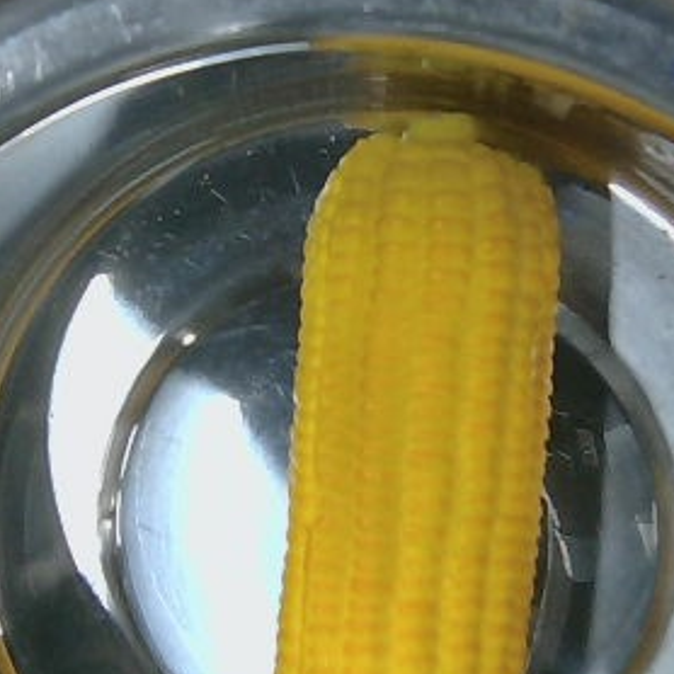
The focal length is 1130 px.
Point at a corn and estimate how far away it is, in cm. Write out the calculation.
Location: (432, 236)
Edges: (291, 521), (535, 538)
Span in the image = sqrt((535 - 291)^2 + (538 - 521)^2) = 245 px
True span: about 4.4 cm
Depth = focal length * true span / span in the image = 1130 * 4.4 / 245 = 20.3 cm
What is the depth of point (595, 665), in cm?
25.0
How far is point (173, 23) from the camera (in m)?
0.165
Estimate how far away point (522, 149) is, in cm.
20.3
